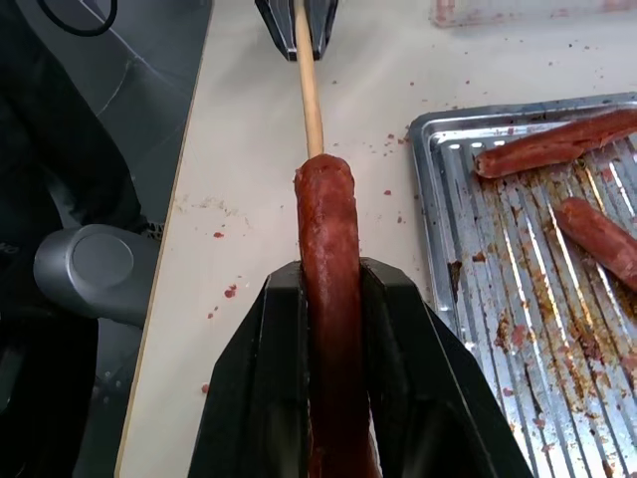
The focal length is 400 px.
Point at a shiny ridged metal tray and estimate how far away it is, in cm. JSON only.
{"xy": [544, 319], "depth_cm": 18.1}
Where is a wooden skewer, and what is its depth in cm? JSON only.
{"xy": [304, 40], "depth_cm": 12.9}
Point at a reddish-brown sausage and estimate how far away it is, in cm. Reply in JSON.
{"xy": [323, 181], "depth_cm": 9.3}
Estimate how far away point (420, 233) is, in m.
0.212
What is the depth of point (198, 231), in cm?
22.9
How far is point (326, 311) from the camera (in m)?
0.081
